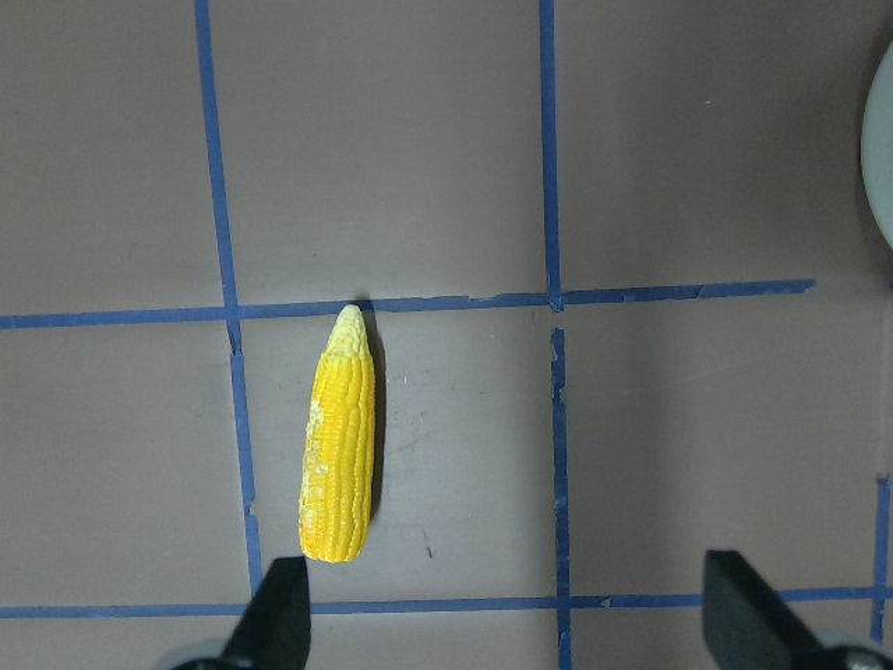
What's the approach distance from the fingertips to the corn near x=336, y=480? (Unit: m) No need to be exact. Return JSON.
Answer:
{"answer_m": 0.28}
